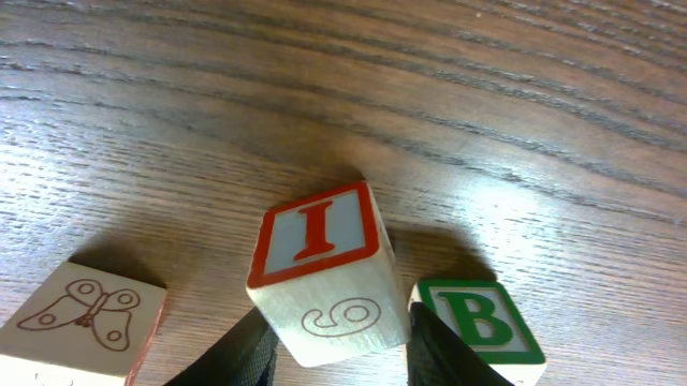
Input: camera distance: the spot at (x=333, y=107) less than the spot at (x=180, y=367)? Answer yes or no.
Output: yes
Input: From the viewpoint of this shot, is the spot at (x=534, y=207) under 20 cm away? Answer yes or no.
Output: yes
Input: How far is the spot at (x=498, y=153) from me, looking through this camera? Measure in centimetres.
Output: Maybe 9.1 cm.
